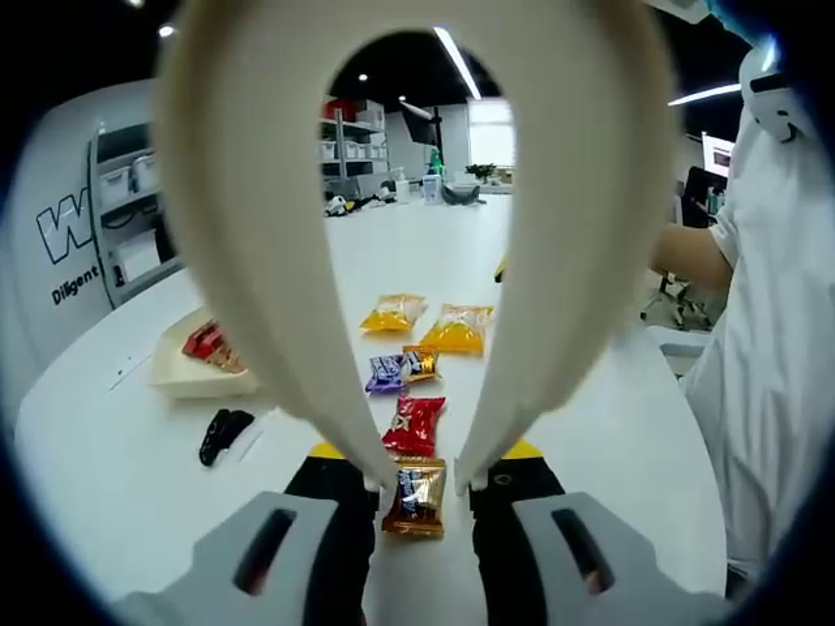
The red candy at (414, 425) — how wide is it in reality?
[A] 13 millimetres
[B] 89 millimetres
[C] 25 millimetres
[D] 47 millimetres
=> C
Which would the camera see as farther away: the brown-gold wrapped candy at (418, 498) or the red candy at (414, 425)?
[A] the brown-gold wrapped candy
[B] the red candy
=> B
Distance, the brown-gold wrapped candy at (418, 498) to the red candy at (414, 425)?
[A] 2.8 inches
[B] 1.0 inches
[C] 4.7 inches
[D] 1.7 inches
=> D
